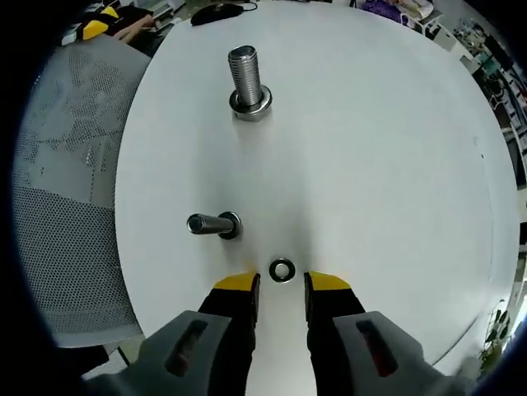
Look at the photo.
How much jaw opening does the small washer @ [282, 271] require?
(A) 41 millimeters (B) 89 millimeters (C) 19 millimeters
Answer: (C)
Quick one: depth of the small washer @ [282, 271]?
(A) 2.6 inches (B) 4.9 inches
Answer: (B)
